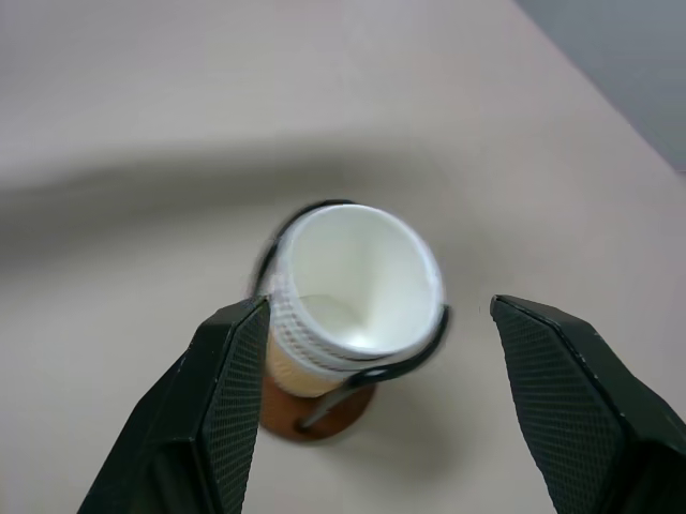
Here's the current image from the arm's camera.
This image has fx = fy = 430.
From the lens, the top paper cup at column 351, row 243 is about 226 mm away.
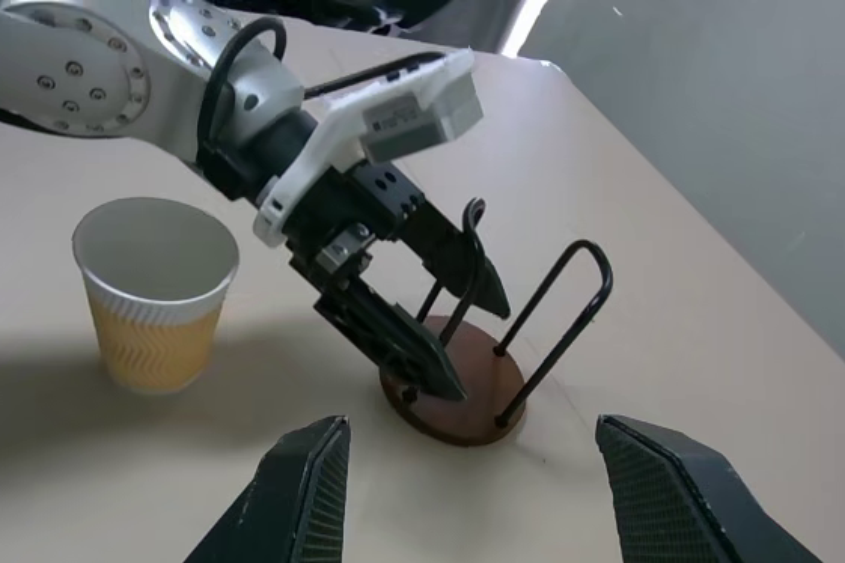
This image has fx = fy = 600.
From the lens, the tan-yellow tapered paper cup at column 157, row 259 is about 320 mm away.
